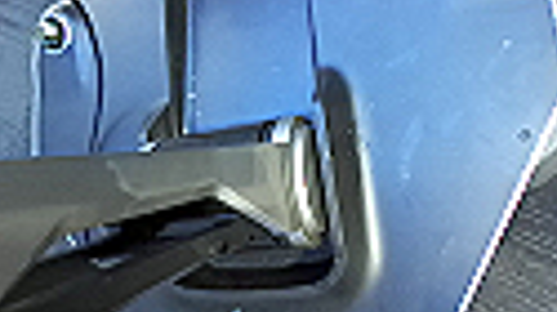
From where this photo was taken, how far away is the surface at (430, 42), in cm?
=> 38.3 centimeters
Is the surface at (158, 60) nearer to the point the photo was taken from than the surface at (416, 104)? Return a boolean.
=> false
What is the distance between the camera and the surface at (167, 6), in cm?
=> 51.7 centimeters
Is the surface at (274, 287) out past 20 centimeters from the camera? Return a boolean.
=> true
